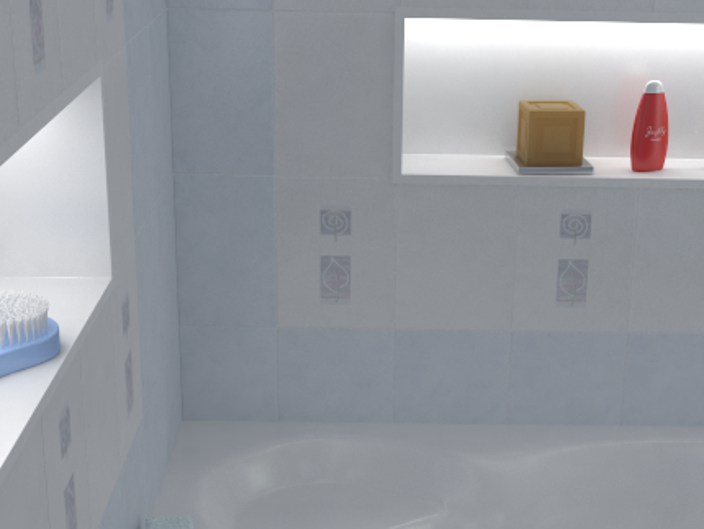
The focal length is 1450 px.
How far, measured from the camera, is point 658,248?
3.07 metres

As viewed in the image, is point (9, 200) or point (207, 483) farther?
point (207, 483)

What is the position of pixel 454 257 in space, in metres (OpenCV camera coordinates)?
(0.22, -0.01, 3.09)

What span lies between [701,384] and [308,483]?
2.92 feet

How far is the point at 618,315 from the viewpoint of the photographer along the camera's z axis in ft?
10.2

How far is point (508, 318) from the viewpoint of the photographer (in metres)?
3.12

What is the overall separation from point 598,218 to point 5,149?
5.48 ft

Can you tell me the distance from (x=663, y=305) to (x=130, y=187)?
122 centimetres

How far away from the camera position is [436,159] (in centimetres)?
317

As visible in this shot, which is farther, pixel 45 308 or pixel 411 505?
pixel 411 505

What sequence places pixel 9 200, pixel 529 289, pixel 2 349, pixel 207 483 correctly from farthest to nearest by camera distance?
pixel 529 289
pixel 207 483
pixel 9 200
pixel 2 349

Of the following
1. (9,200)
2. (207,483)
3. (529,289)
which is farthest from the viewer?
(529,289)

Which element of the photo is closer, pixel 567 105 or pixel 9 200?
pixel 9 200

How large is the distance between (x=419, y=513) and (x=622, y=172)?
84cm

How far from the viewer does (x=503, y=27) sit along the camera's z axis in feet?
10.3

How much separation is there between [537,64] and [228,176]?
71 centimetres

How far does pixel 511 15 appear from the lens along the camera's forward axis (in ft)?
9.64

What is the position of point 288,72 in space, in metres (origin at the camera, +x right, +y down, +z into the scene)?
(-0.13, -0.38, 2.98)

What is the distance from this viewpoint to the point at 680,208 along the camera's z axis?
305 cm

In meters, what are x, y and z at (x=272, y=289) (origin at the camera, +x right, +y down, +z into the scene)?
(-0.17, 0.05, 3.11)

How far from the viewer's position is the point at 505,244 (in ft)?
10.1

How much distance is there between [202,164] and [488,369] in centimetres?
75

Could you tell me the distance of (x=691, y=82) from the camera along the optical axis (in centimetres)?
316
